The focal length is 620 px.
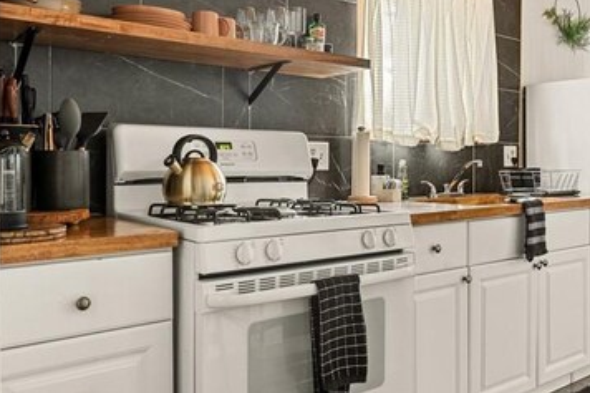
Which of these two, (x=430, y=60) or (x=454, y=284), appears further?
(x=430, y=60)

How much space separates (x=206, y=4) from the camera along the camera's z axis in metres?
2.44

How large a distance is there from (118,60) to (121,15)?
0.24 metres

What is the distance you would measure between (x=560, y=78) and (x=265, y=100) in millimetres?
2365

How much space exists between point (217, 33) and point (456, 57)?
1.61 meters

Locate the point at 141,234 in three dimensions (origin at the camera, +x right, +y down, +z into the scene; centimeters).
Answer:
(-38, 9, 164)

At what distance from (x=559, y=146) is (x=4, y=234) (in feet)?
9.86

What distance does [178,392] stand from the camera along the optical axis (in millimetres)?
1745

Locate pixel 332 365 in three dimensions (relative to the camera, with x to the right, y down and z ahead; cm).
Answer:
(11, 49, 185)

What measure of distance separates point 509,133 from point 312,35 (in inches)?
65.9

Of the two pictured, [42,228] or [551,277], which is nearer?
[42,228]

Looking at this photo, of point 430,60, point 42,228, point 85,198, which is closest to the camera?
point 42,228

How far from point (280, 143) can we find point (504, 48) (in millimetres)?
1805

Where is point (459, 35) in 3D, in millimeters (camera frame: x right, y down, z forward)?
(901, -878, 3289)

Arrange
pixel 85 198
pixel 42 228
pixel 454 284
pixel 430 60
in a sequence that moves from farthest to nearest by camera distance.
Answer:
pixel 430 60, pixel 454 284, pixel 85 198, pixel 42 228

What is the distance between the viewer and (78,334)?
61.4 inches

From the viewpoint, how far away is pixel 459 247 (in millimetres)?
2404

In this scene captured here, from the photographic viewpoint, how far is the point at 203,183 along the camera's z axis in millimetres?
1976

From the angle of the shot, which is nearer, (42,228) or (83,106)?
(42,228)

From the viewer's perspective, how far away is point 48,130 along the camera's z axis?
1.88 meters

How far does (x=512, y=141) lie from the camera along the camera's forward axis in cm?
366

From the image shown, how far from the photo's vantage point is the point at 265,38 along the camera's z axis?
2370mm

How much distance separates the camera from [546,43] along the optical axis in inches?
151
